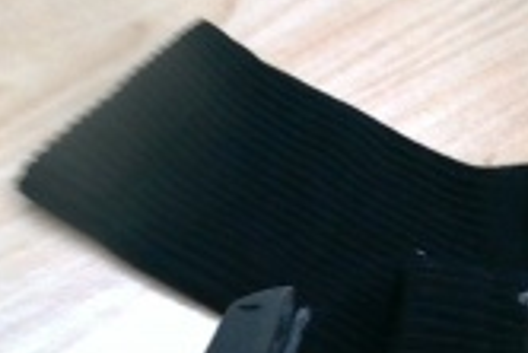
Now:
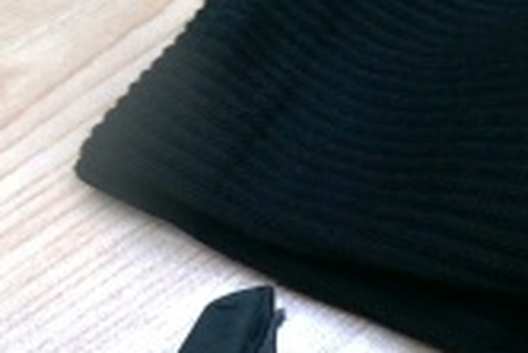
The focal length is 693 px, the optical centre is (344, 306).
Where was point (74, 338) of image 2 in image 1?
[58, 292]
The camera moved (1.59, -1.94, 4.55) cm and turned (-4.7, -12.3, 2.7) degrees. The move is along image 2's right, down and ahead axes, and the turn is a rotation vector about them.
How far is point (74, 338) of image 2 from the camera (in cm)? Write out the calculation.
Same point in image 1: (58, 292)
Lens distortion: small
Without the rotation = (58, 292) rotated by (4.7, 12.3, -2.7) degrees = (218, 247)
Parallax in x = 218 - 74 = 144 px
Pixels from centre = 218 - 344 = -126 px
Depth = (focal length * move right - pixels from centre * move ahead) / parallax = (693 * 1.59 - (-126) * 4.55) / 144 = (1101.87 - (-573.3)) / 144 = 1675.17 / 144 = 11.6 cm
